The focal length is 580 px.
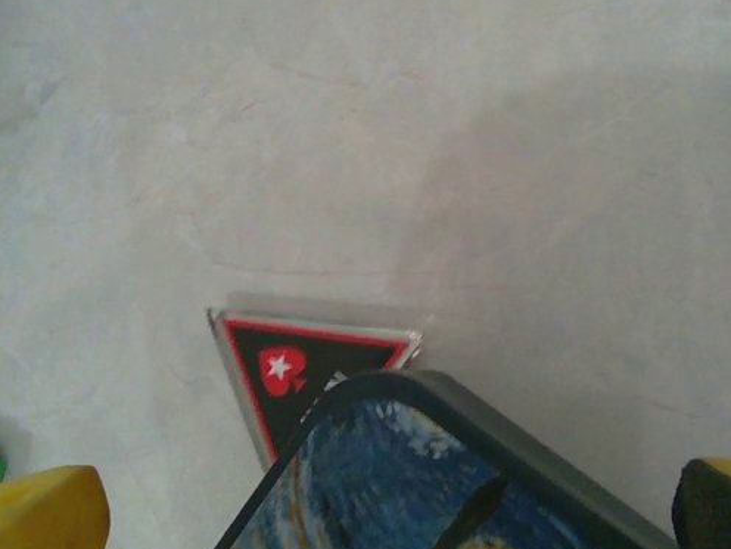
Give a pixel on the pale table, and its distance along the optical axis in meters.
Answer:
(625, 174), 0.167 meters

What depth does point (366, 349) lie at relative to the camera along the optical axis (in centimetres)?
16.8

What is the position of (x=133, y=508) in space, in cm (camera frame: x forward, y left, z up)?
(18.7, 7.4, -7.5)

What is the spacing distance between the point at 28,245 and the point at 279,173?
96 millimetres

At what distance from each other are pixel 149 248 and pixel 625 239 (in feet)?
0.497

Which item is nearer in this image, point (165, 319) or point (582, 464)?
point (582, 464)

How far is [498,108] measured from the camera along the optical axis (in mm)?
177

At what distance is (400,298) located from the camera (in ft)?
0.578

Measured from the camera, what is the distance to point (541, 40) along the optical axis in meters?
0.177

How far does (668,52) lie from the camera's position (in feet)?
0.552

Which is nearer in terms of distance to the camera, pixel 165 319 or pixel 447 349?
pixel 447 349

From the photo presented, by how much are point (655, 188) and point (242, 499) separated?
15.5cm

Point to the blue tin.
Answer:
[419, 512]

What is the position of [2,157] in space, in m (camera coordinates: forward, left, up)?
(0.215, 0.134, 0.043)

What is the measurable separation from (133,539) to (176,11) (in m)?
0.180

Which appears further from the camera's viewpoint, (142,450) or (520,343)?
(142,450)

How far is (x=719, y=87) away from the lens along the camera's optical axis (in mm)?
164

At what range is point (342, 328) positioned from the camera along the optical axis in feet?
0.565

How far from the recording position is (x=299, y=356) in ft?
0.565
